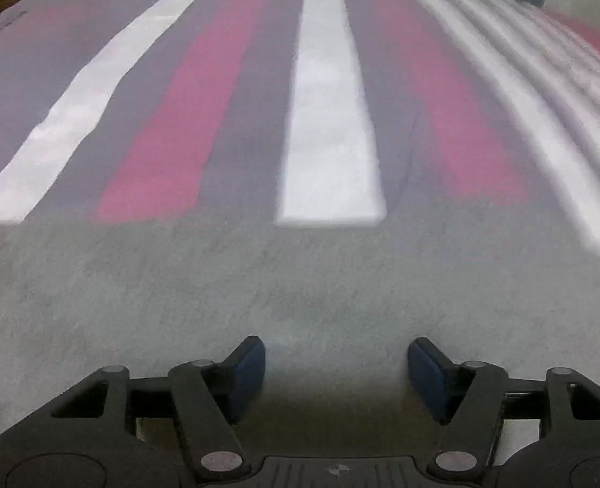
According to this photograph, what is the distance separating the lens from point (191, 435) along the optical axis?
70mm

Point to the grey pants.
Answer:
(340, 287)

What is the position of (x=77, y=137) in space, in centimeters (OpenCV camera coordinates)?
(-13.8, -6.5, 20.9)

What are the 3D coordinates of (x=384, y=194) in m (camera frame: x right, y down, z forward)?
(0.043, -0.026, 0.201)

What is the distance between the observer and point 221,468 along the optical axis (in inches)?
2.35

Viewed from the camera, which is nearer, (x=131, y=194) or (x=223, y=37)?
(x=131, y=194)

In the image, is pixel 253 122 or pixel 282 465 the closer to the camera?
pixel 282 465

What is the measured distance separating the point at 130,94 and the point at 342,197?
172 millimetres

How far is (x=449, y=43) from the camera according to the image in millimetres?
396

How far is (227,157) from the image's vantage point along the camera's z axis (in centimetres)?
20.9

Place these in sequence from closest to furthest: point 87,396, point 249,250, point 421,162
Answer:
1. point 87,396
2. point 249,250
3. point 421,162

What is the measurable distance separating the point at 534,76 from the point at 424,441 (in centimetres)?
44.6

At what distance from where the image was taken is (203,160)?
20.5 centimetres

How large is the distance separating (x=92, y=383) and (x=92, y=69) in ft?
0.92

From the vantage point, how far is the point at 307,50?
12.51 inches

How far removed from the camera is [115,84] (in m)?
0.25

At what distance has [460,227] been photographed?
0.617ft

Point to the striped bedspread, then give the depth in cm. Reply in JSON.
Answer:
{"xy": [329, 94], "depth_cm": 26.6}

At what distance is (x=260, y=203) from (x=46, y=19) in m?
0.44
